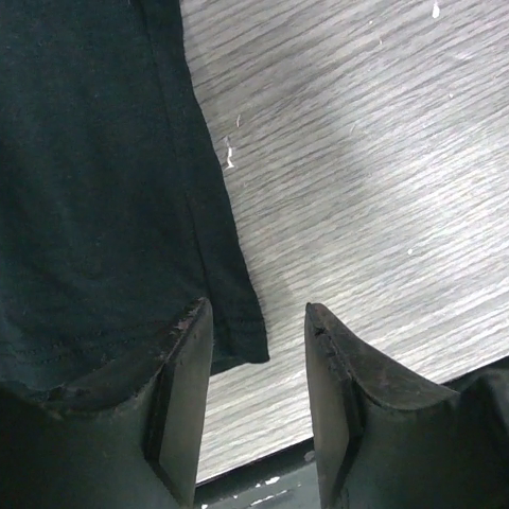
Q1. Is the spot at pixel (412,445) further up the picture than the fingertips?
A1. no

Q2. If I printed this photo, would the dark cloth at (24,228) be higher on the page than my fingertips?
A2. yes

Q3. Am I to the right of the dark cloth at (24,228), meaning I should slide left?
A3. yes

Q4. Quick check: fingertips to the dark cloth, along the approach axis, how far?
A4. 0.024 m

